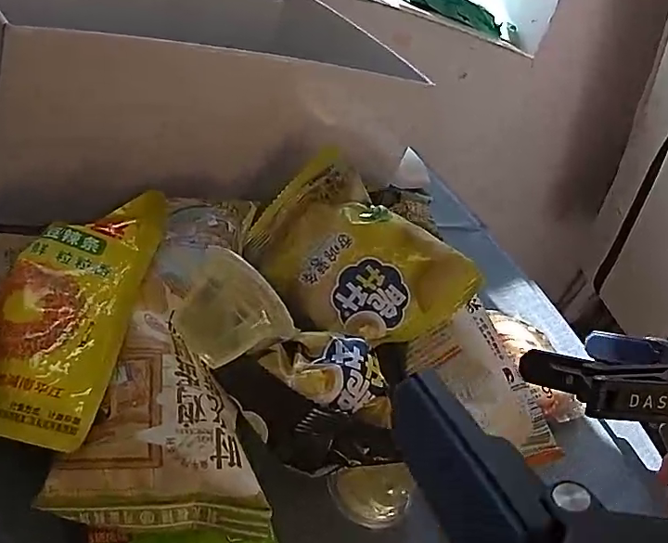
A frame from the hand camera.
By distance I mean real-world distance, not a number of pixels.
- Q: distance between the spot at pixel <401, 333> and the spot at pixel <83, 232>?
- 6.4 in
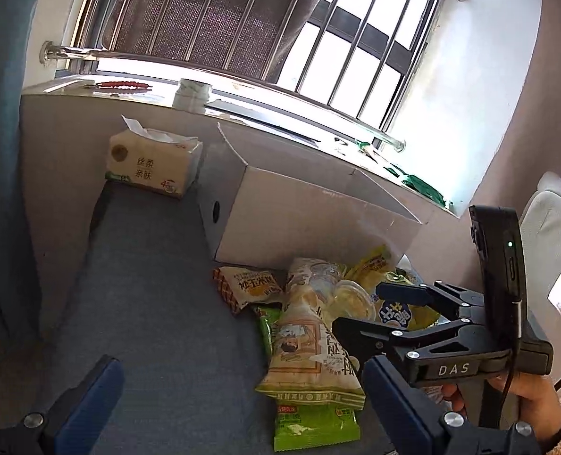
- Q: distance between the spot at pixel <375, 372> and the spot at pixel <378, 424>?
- 7.1 in
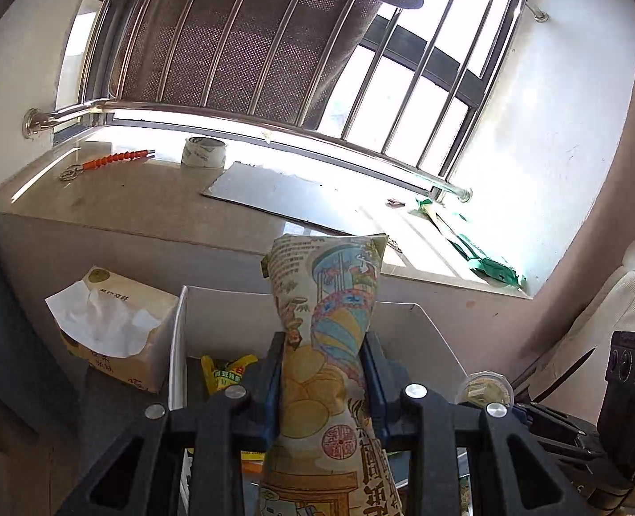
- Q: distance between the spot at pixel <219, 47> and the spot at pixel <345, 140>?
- 16.7 in
